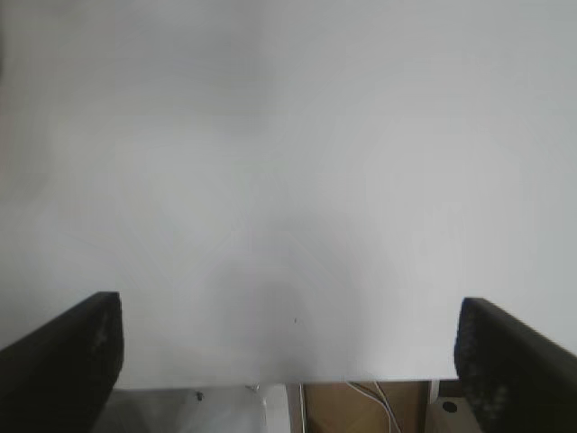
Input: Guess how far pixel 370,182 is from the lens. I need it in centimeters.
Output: 29.8 cm
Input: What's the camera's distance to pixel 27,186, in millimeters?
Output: 302 mm
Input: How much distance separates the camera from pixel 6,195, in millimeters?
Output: 303 mm
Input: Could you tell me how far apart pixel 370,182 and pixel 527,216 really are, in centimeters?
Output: 10.4 cm
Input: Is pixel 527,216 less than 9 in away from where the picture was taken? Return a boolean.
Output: false
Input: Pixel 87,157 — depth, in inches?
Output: 11.7 in
